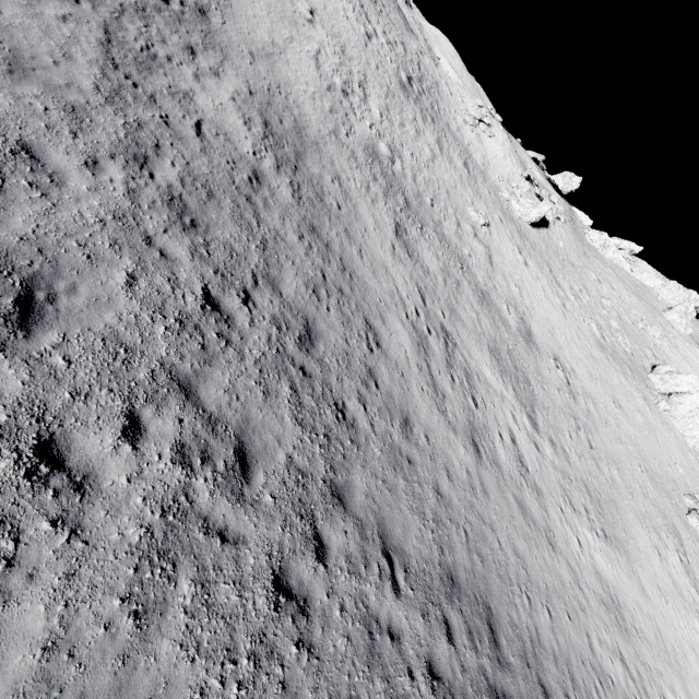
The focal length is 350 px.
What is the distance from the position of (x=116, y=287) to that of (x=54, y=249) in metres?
1.07

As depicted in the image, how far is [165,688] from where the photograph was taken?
4.39 m

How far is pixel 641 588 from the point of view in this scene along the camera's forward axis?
15734 mm

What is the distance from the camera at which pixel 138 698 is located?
13.8ft

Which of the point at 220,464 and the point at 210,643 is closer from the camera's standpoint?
the point at 210,643

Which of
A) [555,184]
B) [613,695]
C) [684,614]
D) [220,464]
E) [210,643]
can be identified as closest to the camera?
[210,643]

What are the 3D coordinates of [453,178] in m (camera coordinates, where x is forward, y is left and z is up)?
(27.41, -8.18, 13.40)

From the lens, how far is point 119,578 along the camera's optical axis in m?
4.60

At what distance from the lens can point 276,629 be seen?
5609 mm

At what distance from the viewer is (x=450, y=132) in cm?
3112

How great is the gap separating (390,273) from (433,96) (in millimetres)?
26483

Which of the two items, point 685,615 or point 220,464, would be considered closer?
point 220,464

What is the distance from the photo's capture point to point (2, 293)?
5215 mm

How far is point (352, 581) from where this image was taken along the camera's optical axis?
6.98 metres

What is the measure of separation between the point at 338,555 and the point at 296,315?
591 cm

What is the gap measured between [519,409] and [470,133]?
97.1ft

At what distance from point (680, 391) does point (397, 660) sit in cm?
3396

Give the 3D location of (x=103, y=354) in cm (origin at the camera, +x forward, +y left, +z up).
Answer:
(578, 407, -8)

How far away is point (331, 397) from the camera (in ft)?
30.0

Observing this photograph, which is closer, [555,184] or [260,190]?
[260,190]

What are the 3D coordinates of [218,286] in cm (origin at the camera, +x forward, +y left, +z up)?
(824, 308, 148)

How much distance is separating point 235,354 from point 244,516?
10.7ft

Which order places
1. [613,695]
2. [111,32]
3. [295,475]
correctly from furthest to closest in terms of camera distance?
[613,695] → [111,32] → [295,475]
